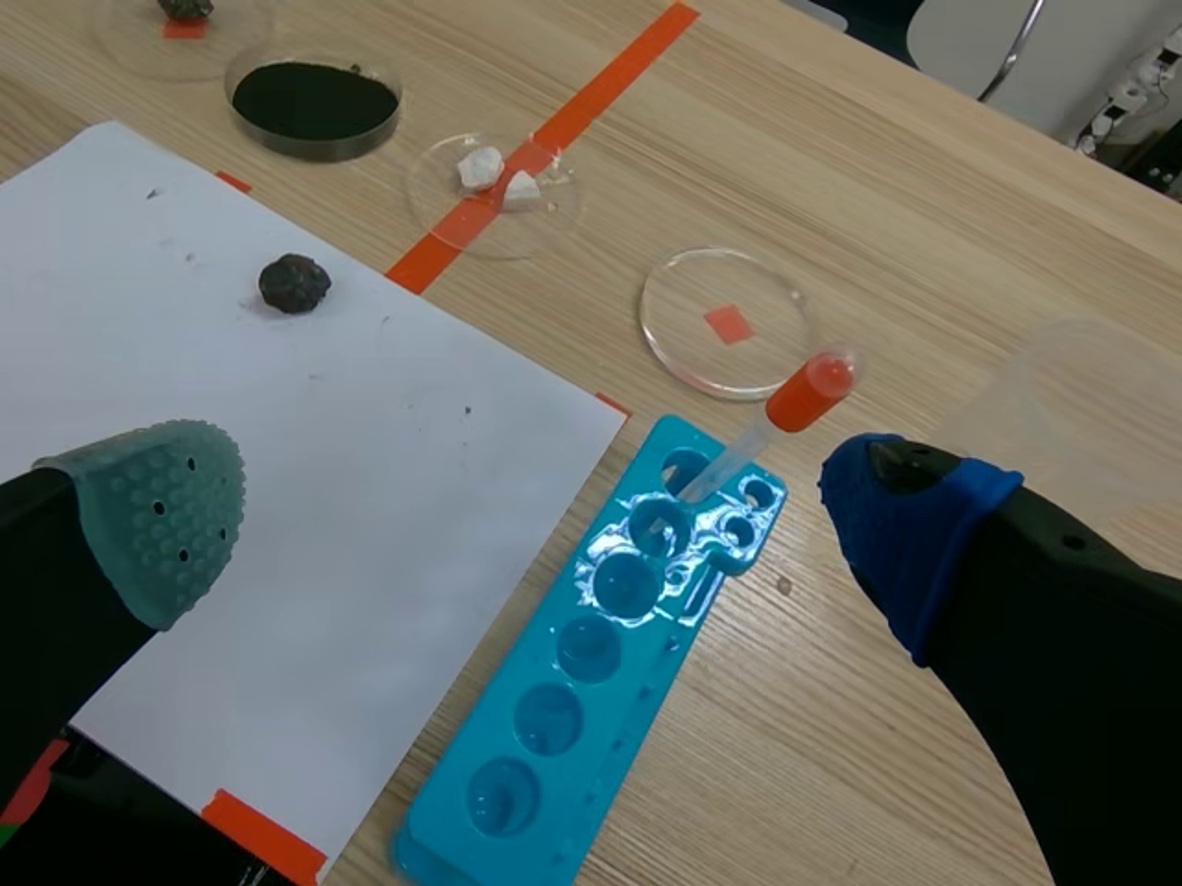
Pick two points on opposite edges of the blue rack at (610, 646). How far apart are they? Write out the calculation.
True size ≈ 5.6 cm
Edges: (521, 635), (654, 715)
Apparent size = √((654 - 521)² + (715 - 635)²) = 155 px
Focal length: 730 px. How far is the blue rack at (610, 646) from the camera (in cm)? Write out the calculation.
Depth = focal length · true size / apparent size = 730 · 5.6 / 155 = 26.4 cm
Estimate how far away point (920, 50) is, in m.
1.053
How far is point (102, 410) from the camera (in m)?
0.287
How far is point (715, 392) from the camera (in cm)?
34.9
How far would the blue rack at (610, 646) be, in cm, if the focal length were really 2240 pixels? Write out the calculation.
Depth = focal length · true size / apparent size = 2240 · 5.6 / 155 = 80.9 cm
